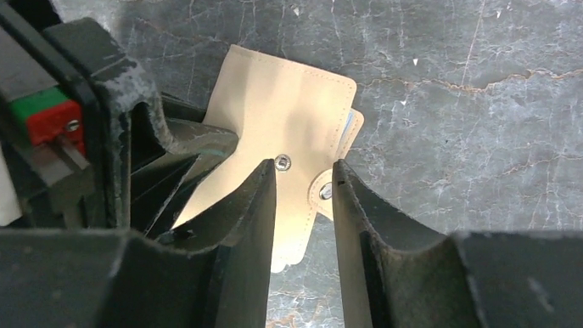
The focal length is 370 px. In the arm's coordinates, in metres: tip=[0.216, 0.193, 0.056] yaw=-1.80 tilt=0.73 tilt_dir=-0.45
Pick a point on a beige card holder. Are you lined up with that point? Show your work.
Beige card holder: at (281, 100)
Where the gripper would land if lowered vertically: (288, 142)
Offset right in the picture ≈ -0.004 m
Offset up in the picture ≈ 0.022 m
Picture right, in the arm's axes = (cos(yaw), sin(yaw)) = (cos(-1.80), sin(-1.80)) = (-0.227, -0.974)
Picture up, in the arm's axes = (-sin(yaw), cos(yaw)) = (0.974, -0.227)
Move = offset right × picture right + offset up × picture up = -0.004 × (-0.227, -0.974) + 0.022 × (0.974, -0.227) = (0.022, -0.001) m
Goal = tip + move = (0.216, 0.193) + (0.022, -0.001) = (0.238, 0.192) m
Distance to move = √(0.022² + (-0.001)²) = 0.022 m
Lined up (within 0.02 m)? 0.022 ≥ 0.02, so no
